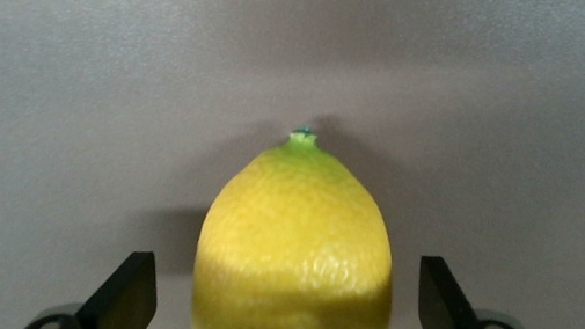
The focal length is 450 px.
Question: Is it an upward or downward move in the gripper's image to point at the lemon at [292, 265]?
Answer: up

